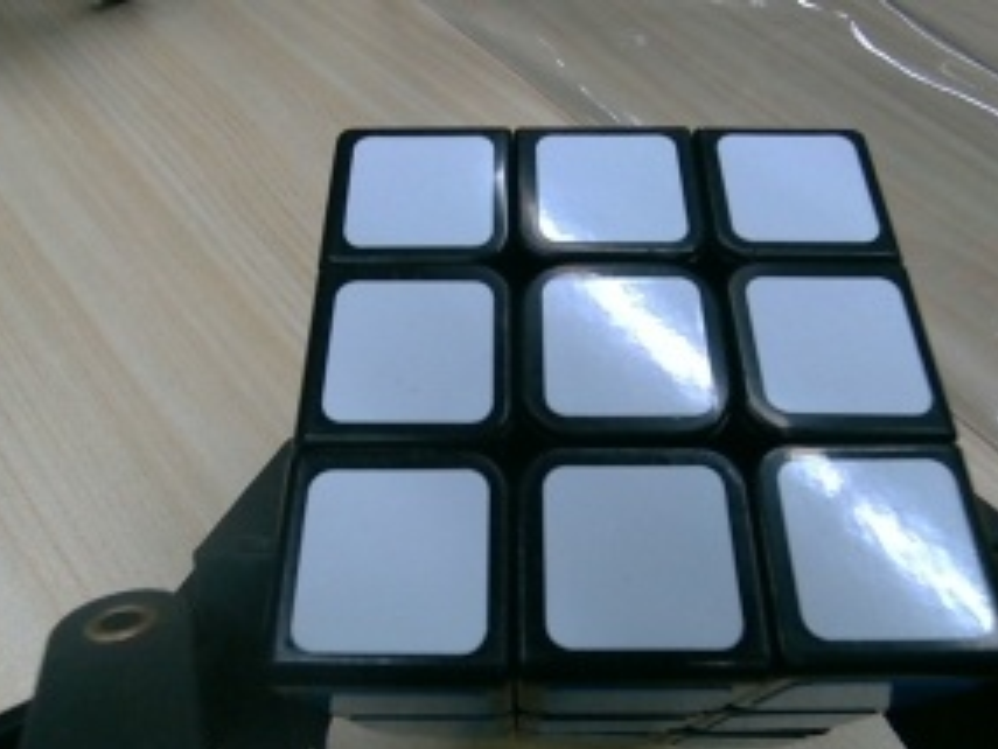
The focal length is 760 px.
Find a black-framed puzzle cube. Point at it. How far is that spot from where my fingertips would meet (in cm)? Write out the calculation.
Where the fingertips would meet: pixel (580, 463), depth ≈ 11.2 cm
Black-framed puzzle cube: pixel (632, 540), depth ≈ 6.5 cm
Ahead = object depth - fingertip depth = 6.5 - 11.2 = -4.7 cm
Right of the fingertips ≈ 0.1 cm
Down from the fingertips ≈ 0.4 cm
Distance = sqrt(ahead^2 + right^2 + down^2) = sqrt((-4.7)^2 + 0.1^2 + 0.4^2) = 4.7 cm
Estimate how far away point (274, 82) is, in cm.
19.9
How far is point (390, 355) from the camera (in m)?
0.07
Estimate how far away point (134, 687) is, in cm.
5.9
